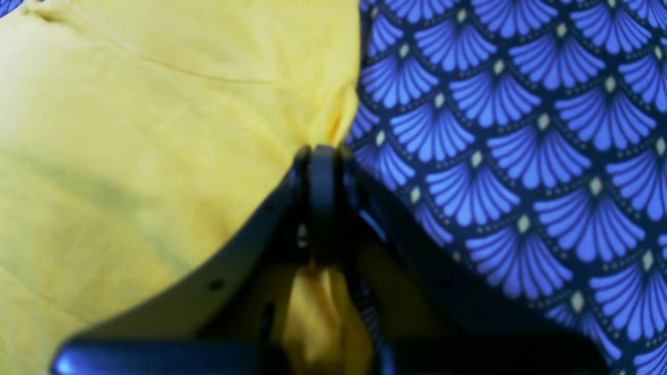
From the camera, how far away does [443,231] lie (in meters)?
0.104

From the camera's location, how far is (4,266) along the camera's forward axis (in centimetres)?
13.4

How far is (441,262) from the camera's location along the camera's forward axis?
66 millimetres

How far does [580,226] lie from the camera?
0.096 metres

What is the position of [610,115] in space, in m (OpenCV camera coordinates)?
(0.101, -0.026, 0.103)

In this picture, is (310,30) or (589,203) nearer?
(589,203)

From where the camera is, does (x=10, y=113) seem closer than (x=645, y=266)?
No

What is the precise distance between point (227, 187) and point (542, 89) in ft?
0.437

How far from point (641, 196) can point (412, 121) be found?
0.081 m

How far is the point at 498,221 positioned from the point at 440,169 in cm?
2.7

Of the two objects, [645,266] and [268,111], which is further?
[268,111]

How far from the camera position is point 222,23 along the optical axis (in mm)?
148

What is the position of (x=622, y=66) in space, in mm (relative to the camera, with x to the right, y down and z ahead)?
(109, -46, 106)

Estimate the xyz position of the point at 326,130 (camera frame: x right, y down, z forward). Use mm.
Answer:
(-3, -24, 120)

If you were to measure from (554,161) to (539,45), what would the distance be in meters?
0.049

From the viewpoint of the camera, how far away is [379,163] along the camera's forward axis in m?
0.116

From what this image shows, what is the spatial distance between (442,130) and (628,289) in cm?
7.8

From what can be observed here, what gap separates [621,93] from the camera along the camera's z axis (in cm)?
10.4

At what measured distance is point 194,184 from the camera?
12.8 cm

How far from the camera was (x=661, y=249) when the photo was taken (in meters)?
0.089

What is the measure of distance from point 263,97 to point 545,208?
12.1 centimetres
